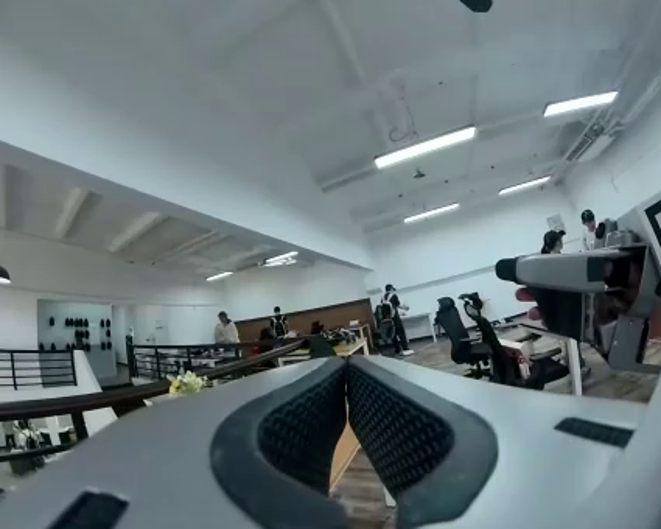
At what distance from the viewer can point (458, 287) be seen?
18.781ft

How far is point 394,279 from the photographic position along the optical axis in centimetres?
631.4

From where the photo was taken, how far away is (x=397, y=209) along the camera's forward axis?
18.804ft

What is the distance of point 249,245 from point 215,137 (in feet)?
14.843

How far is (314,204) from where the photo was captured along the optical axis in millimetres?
3824

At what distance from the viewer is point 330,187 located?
4.242m

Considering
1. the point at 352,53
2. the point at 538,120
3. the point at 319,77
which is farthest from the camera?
the point at 538,120

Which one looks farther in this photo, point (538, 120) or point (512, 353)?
point (538, 120)

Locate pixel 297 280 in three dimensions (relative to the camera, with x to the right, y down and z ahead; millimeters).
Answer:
(-996, 503, 7116)

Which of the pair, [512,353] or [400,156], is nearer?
[512,353]

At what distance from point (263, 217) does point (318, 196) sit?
69.73 inches

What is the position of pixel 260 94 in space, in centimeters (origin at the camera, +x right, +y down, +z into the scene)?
(-83.8, -198.2, 228.9)

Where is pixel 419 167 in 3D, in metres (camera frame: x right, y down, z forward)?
(1.732, -1.886, 4.160)

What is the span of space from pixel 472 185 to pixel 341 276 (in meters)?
4.220

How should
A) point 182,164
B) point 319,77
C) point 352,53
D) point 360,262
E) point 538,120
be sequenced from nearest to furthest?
point 182,164 < point 352,53 < point 319,77 < point 538,120 < point 360,262

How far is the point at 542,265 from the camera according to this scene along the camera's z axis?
0.158 meters

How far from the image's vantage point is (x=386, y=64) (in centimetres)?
208.6

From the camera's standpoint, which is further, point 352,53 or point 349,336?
point 349,336

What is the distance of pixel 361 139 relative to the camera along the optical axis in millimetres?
3345

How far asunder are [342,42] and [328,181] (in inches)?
97.97

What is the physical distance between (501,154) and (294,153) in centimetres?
425.3

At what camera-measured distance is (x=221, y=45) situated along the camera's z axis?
159.8 cm

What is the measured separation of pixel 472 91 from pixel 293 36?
2492 mm
